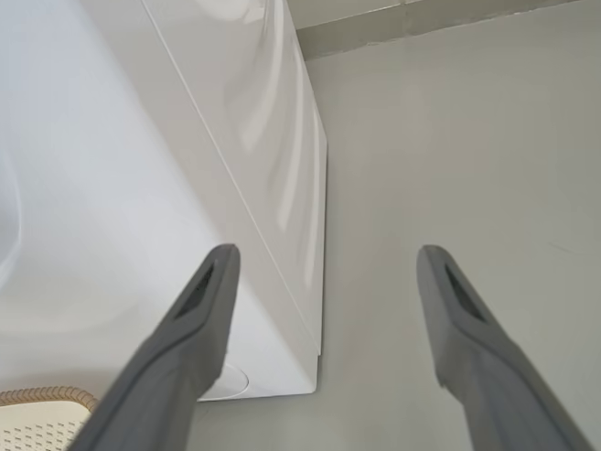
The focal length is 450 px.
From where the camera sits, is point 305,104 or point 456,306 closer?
point 456,306

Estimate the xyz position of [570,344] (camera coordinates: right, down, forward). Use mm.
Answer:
(250, 110, 417)

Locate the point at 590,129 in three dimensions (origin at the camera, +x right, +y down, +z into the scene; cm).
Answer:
(38.7, -12.7, 57.6)

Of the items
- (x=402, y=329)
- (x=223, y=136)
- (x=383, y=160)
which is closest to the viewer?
(x=223, y=136)

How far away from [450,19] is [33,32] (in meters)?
0.84

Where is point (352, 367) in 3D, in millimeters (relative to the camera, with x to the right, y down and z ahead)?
(54, 143, 470)

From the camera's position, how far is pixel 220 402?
0.49 meters

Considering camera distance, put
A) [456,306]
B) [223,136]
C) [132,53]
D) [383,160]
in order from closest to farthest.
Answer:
1. [456,306]
2. [132,53]
3. [223,136]
4. [383,160]

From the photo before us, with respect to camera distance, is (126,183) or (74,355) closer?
(126,183)

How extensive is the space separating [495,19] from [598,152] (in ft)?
1.33

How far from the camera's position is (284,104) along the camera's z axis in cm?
46.2

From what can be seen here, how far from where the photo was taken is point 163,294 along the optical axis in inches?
12.78

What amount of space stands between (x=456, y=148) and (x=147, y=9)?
0.51 metres

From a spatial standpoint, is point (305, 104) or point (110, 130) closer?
point (110, 130)

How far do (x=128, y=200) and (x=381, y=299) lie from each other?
1.086 feet

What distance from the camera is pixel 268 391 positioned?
44.4 centimetres

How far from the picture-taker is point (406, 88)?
2.500 feet

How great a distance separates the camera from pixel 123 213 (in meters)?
0.26

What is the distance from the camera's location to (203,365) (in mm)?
83

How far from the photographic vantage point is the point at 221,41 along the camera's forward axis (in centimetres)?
31.4

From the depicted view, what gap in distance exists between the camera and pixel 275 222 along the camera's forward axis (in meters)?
0.39

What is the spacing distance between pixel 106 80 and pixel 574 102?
25.56 inches

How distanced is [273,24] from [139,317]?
0.32 meters
